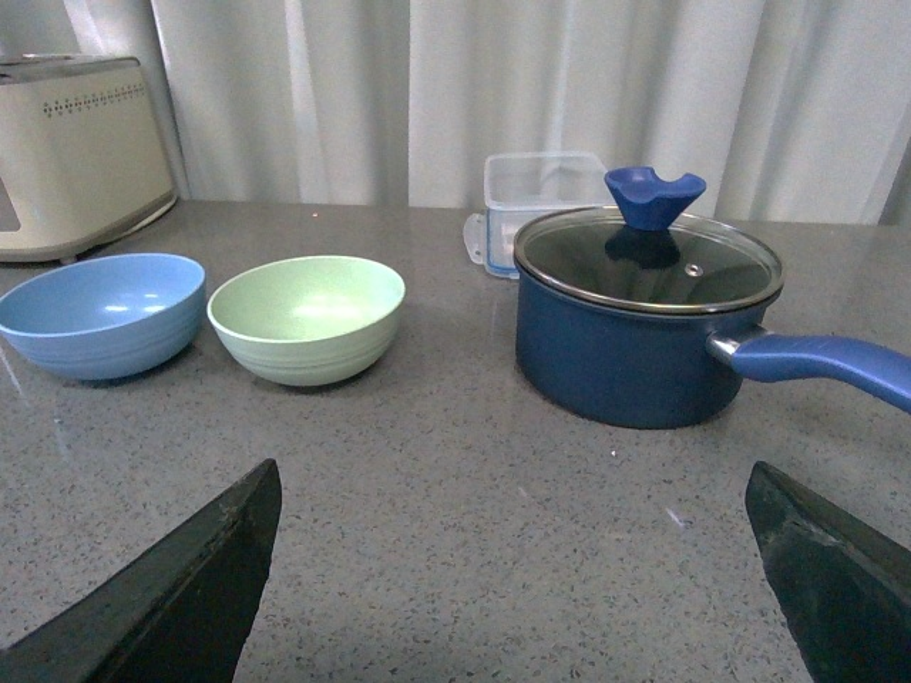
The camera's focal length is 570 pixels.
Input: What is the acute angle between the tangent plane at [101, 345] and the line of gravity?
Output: 14°.
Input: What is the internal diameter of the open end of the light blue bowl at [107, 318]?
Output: 126 mm.
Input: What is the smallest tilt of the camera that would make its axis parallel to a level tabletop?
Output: 30°.
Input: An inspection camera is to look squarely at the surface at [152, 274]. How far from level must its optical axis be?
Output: 27°.
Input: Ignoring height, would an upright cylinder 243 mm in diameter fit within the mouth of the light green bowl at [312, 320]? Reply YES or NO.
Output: NO.
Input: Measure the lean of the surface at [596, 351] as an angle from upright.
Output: 5°.
